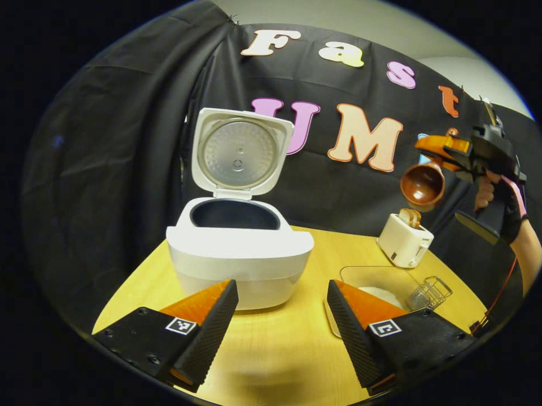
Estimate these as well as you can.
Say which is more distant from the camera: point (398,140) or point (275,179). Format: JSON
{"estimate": "point (398,140)"}
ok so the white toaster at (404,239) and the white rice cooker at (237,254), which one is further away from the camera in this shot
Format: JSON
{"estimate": "white toaster"}
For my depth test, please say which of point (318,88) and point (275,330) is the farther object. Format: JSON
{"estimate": "point (318,88)"}
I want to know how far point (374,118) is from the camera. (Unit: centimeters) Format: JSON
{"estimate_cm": 59.8}
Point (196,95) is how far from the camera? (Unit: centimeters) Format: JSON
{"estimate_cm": 62.8}
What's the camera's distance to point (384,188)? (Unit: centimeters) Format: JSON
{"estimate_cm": 69.0}
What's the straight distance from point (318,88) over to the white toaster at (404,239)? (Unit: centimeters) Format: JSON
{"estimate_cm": 74.6}
